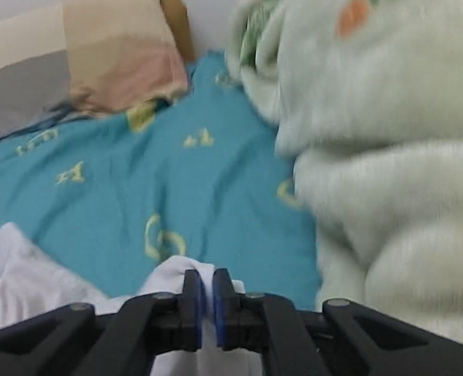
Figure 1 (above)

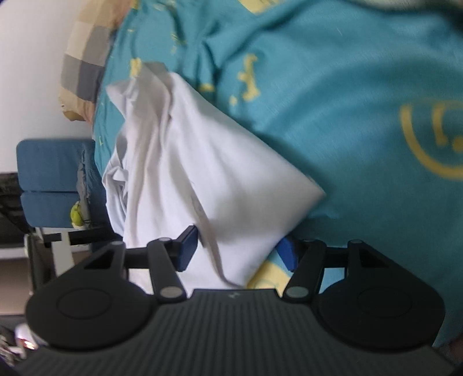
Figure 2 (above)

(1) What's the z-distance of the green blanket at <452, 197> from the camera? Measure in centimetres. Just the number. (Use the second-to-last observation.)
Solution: 14.2
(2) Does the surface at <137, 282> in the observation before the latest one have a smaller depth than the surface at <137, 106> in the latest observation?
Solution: No
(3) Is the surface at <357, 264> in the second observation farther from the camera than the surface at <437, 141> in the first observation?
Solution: No
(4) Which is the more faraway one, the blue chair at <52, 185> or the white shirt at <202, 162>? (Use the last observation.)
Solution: blue chair
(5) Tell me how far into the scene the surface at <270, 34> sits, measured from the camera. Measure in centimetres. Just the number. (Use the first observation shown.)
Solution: 54.5
